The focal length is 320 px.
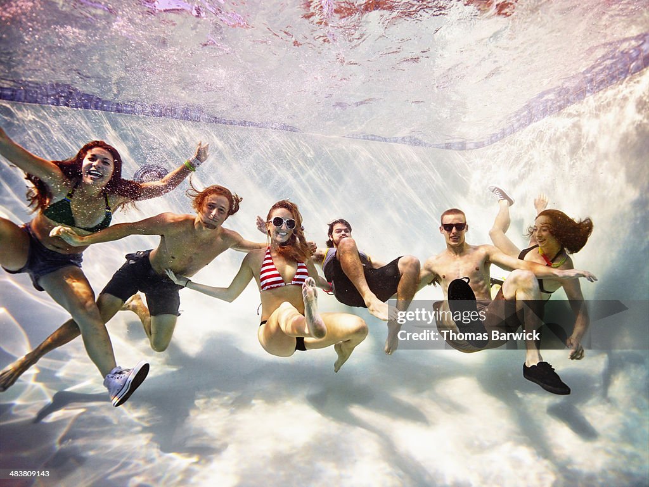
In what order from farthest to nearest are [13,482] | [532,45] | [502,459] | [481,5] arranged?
[532,45], [481,5], [502,459], [13,482]

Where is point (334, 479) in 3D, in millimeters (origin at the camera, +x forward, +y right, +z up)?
(3930, 121, -2914)

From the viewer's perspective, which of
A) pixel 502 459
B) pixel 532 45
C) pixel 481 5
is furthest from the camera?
pixel 532 45

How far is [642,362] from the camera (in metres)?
5.26

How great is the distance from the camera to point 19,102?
7.01m

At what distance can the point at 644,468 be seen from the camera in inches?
178

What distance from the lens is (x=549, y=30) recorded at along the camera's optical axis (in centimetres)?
573

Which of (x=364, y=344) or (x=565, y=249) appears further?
(x=364, y=344)

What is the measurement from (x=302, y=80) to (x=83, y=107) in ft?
17.0

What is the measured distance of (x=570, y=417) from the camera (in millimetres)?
5039

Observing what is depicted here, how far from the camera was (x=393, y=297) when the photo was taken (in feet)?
16.3

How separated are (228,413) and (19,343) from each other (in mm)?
3900

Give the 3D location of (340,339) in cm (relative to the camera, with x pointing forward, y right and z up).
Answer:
(362, 18, -109)

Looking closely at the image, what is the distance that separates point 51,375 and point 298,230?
16.3 feet

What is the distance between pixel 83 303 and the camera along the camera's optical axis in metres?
3.88

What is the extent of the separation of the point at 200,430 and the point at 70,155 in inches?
287

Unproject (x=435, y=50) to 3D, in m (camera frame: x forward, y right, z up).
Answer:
(6.16, 2.14, 3.73)

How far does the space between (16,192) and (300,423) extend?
7.55m

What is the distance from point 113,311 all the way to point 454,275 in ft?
16.2

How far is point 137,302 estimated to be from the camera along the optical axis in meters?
5.50

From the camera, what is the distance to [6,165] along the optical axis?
691 centimetres

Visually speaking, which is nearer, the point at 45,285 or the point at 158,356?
the point at 45,285

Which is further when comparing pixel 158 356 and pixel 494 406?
pixel 158 356
